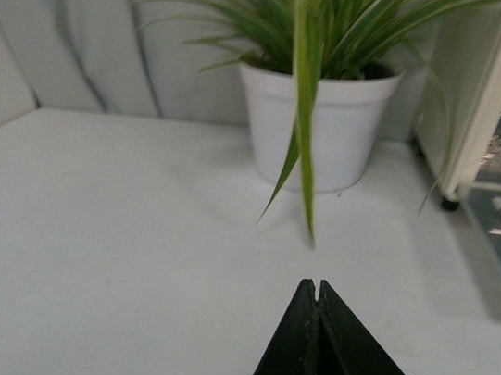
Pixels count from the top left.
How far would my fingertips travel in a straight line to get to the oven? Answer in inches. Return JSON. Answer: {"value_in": 11.9}
